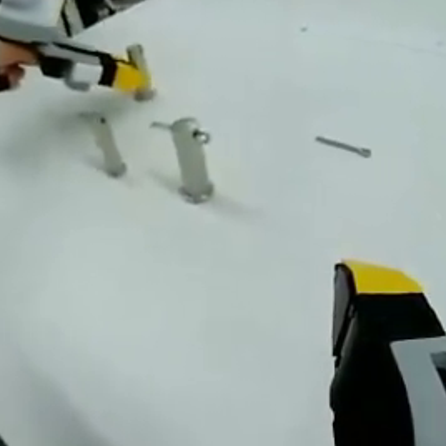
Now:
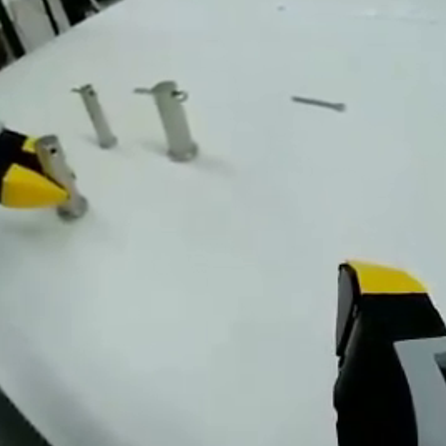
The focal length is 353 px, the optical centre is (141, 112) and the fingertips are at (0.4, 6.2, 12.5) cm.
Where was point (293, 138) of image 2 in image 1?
[314, 179]
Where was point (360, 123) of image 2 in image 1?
[382, 167]
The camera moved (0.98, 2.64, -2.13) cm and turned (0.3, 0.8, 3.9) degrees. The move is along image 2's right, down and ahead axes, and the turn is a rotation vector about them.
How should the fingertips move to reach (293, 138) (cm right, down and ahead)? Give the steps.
Same point in image 1: (314, 179)
Lens distortion: too large to triangulate
Depth by eye: about 26.6 cm
Right of the camera: about 12.2 cm
Down from the camera: about 2.1 cm
Offset = (right, down, depth) - fingertips = (12.2, 2.1, 26.6) - (0.4, 6.2, 12.5) = (11.8, -4.1, 14.1) cm
Between the fingers? no
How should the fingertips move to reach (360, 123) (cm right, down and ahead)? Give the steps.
Same point in image 1: (382, 167)
Lens distortion: too large to triangulate
Depth by eye: about 25.2 cm
Right of the camera: about 18.0 cm
Down from the camera: about 1.0 cm
Offset = (right, down, depth) - fingertips = (18.0, 1.0, 25.2) - (0.4, 6.2, 12.5) = (17.6, -5.2, 12.7) cm
Between the fingers? no
